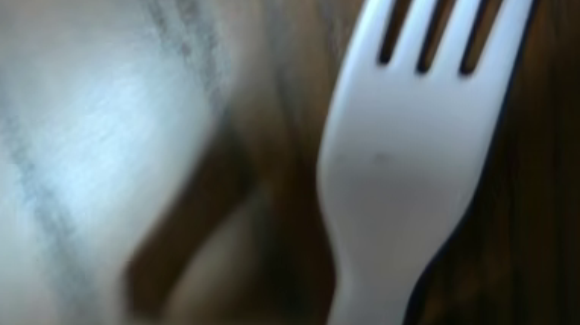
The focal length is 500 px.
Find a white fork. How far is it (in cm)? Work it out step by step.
Position in the image: (410, 119)
Endpoints: (319, 162), (465, 208)
Size in pixels = √((465 - 319)² + (208 - 162)²) = 153 px
Physical size ≈ 2.8 cm
Distance from the camera = focal length × physical size / size in pixels = 500 × 2.8 / 153 = 9.2 cm
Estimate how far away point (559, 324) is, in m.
0.094
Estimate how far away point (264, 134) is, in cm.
9.1
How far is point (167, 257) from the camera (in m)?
0.105
